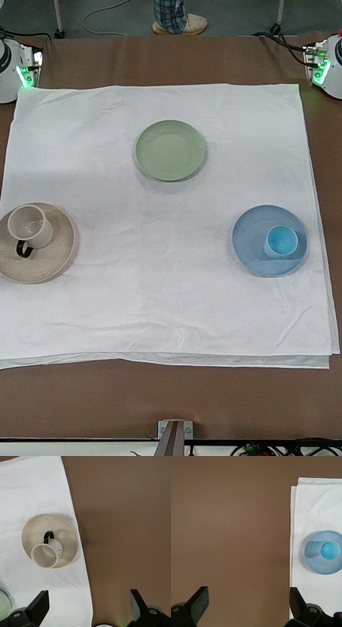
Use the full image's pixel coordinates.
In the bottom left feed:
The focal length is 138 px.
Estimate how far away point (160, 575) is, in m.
0.594
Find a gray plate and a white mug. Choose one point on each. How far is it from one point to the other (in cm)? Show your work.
Gray plate: pixel (34, 529), depth ≈ 54.1 cm
White mug: pixel (45, 555), depth ≈ 56.1 cm
Offset across the image ≈ 11.2 cm
Depth offset = 56.1 - 54.1 = 2.0 cm
Straight-line distance = sqrt(offset across the image^2 + depth offset^2) = sqrt(11.2^2 + 2.0^2) = 11.4 cm
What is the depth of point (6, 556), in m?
0.589
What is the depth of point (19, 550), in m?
0.578
